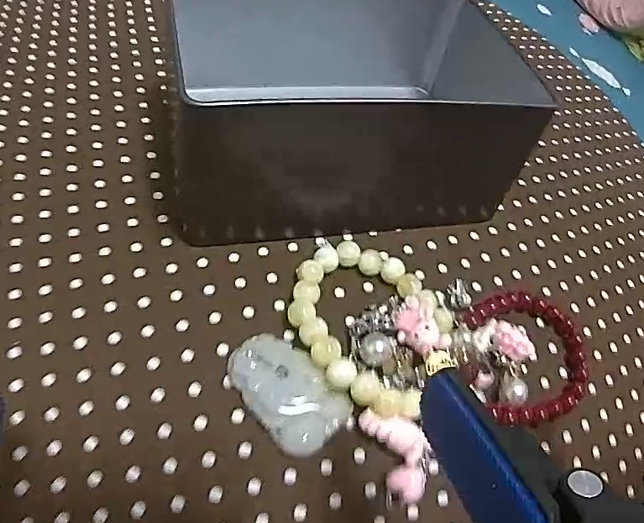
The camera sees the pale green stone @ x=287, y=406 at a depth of 16 cm.
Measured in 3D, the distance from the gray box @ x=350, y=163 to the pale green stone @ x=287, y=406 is 8 cm.
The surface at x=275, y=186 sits 18 cm from the camera.
